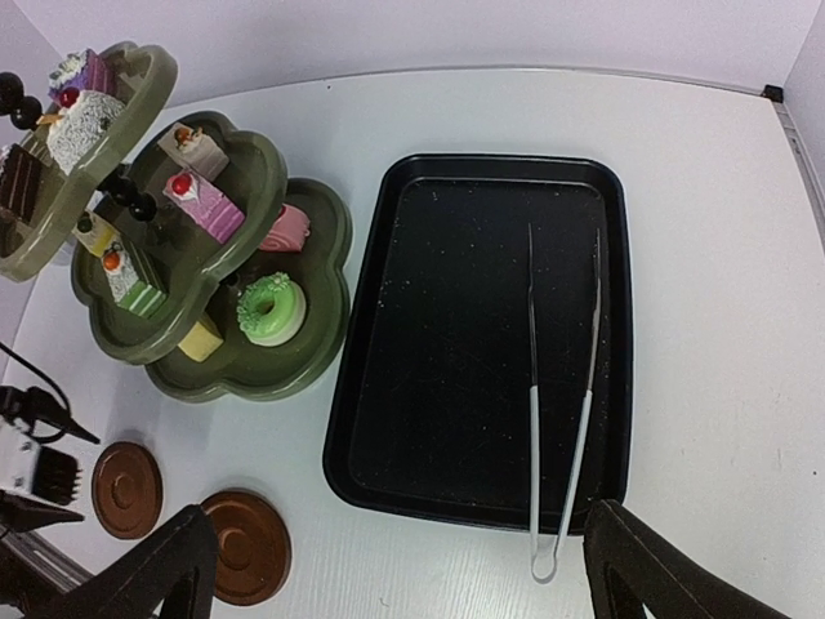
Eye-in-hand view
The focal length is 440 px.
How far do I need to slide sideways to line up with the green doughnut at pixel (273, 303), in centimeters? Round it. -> Left by 12 cm
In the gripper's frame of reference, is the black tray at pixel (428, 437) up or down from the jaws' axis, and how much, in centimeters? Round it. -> Down by 16 cm
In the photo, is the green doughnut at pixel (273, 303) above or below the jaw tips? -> Above
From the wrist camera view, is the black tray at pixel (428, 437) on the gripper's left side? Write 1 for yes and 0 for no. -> 0
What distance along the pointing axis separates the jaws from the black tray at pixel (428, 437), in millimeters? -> 212 mm
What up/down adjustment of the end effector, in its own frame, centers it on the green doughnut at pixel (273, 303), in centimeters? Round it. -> Down by 9 cm
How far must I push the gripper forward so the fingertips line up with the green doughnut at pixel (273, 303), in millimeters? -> 317 mm
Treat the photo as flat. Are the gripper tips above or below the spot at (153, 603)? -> Above
